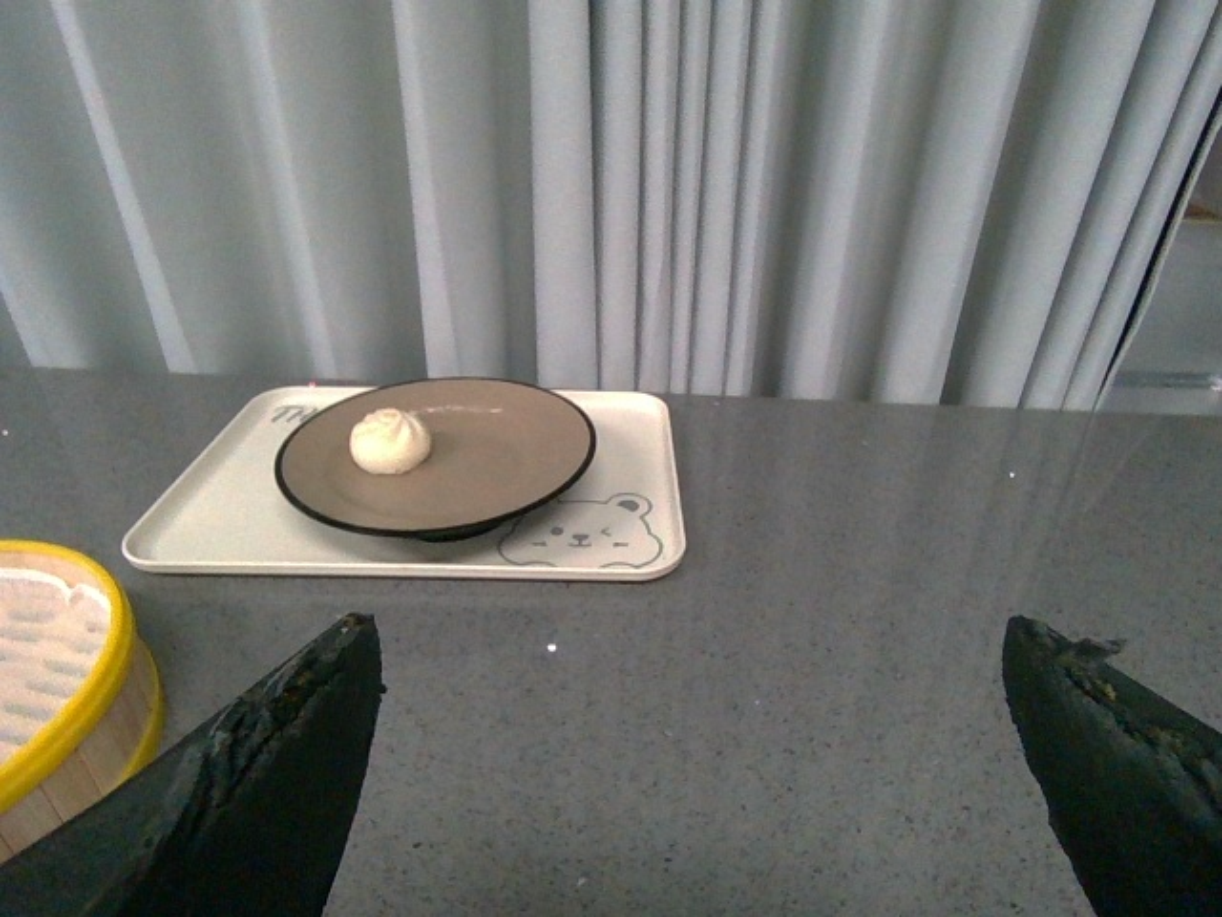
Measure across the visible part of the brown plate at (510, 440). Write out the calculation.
Physical span ≈ 22.2 cm
Edge pixels: (277, 459), (590, 459)
Span in pixels = 590 - 277 = 313 px
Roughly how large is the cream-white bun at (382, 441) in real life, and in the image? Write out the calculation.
Physical span ≈ 5.7 cm
Edge pixels: (350, 441), (430, 441)
Span in pixels = 430 - 350 = 80 px
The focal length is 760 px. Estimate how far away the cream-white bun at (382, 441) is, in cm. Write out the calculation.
Depth = focal length × physical span / span in pixels = 760 × 5.7 / 80 = 54.1 cm
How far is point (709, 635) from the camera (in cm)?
45.0
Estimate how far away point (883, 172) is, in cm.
64.1
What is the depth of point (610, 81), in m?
0.589
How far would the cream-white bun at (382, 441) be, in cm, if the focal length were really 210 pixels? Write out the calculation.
Depth = focal length × physical span / span in pixels = 210 × 5.7 / 80 = 15.0 cm
